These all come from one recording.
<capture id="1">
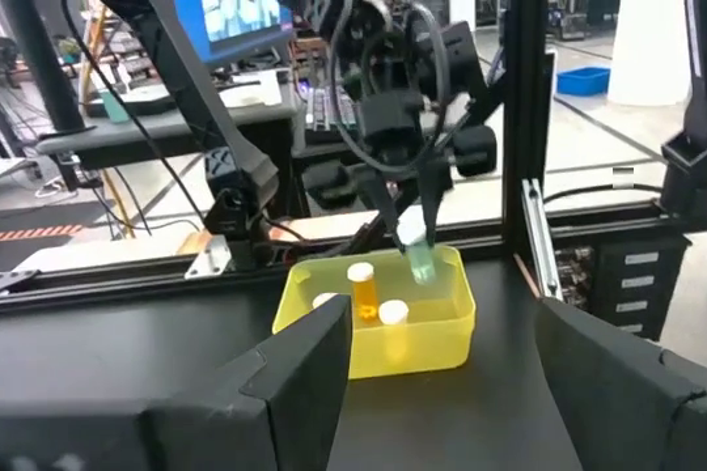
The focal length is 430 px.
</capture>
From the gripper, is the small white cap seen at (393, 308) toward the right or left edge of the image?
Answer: Left.
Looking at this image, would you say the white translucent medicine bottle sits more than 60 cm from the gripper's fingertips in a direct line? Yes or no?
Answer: No.
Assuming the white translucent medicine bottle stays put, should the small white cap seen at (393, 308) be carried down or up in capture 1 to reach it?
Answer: Up.
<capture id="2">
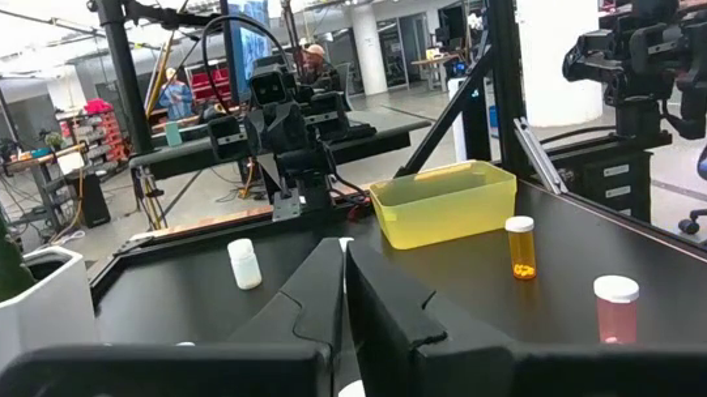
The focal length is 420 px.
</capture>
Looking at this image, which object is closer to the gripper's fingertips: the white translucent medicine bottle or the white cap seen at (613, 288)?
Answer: The white cap.
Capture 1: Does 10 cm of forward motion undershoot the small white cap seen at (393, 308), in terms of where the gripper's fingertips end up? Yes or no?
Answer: Yes.
